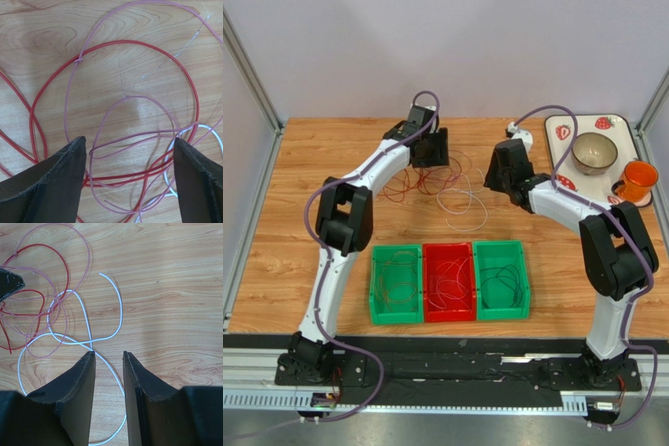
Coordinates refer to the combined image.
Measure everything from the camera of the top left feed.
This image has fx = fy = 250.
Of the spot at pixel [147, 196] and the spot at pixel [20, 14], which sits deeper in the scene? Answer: spot at pixel [147, 196]
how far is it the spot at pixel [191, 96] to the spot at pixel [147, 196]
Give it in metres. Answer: 0.086
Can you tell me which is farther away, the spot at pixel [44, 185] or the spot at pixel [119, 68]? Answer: spot at pixel [119, 68]
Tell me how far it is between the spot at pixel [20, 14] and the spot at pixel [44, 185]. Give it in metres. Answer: 0.117
